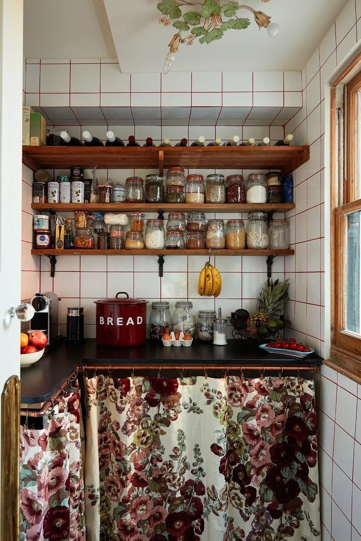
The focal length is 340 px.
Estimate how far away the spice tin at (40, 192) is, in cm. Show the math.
Edge pixels: (39, 182), (39, 203)
Actual size ≈ 13.6 cm
Size in pixels = 203 - 182 = 21 px
Depth = focal length * actual size / size in pixels = 340 * 13.6 / 21 = 220.2 cm
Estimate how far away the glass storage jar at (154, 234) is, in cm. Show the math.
Edge pixels: (154, 219), (154, 249)
Actual size ≈ 19.3 cm
Size in pixels = 249 - 219 = 30 px
Depth = focal length * actual size / size in pixels = 340 * 19.3 / 30 = 218.7 cm
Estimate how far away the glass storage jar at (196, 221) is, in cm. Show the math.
Edge pixels: (196, 211), (196, 232)
Actual size ≈ 13.1 cm
Size in pixels = 232 - 211 = 21 px
Depth = focal length * actual size / size in pixels = 340 * 13.1 / 21 = 212.1 cm
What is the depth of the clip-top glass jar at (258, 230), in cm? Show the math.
Edge pixels: (256, 211), (257, 249)
Actual size ≈ 24.3 cm
Size in pixels = sqrt((257 - 256)^2 + (249 - 211)^2) = 38 px
Depth = focal length * actual size / size in pixels = 340 * 24.3 / 38 = 217.4 cm
